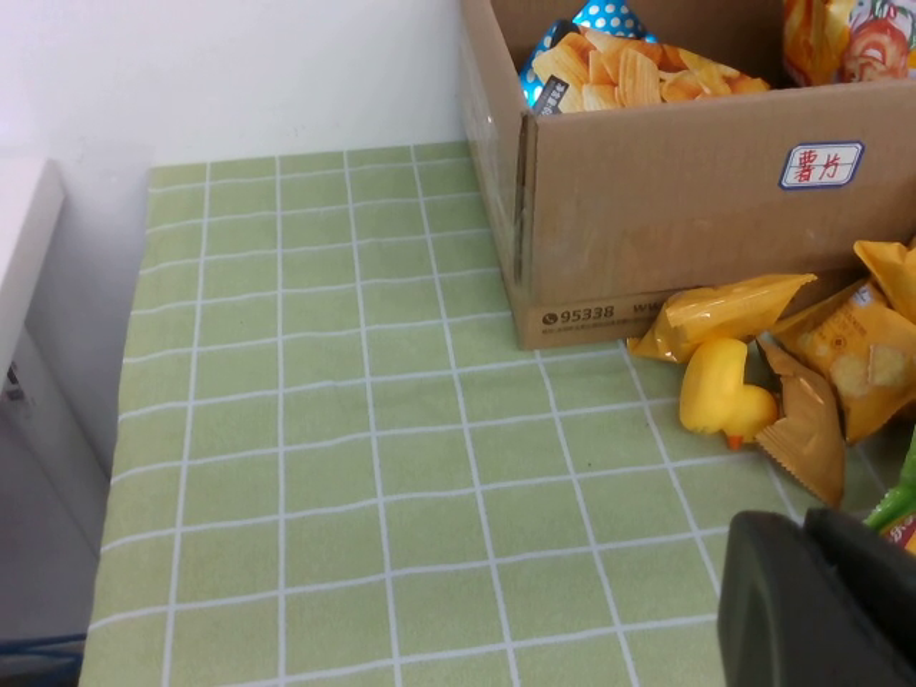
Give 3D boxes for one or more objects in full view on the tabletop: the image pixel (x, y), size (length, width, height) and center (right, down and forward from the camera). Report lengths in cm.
yellow snack packet: [746, 309], [7.9, 3.2, 6.8], [13.2, -0.1, 45.0] cm
yellow rubber duck: [714, 397], [4.4, 3.9, 3.9], [13.3, 3.0, 44.0] cm

